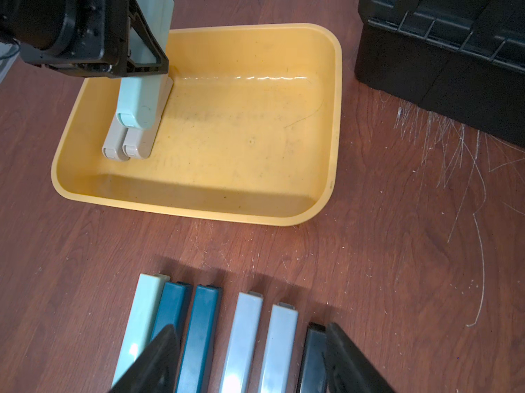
<question>What two moves in the plane perpendicular to the gripper's axis would put the TCP in line with the black toolbox at (472, 72) in millimeters? No need to be exact. Don't use digits.</question>
<answer>Right: two hundred eighteen millimetres and up: ninety-five millimetres.</answer>
<question>if the hand moves 420 millimetres straight ahead, does it still fall short of the mint green pruning pliers at (139, 97)
(yes/no)</question>
<answer>No.</answer>
<question>How far must I translate sideways so my jaws align with the mint green pruning pliers at (139, 97) in millimeters? No need to be exact. Don't use digits.</question>
<answer>Left: one hundred twenty-three millimetres.</answer>
<question>How far ahead of the fingertips, along the gripper's axis, is the black toolbox at (472, 72) in millimeters? No need to be exact. Don't use digits.</question>
<answer>Two hundred seven millimetres.</answer>
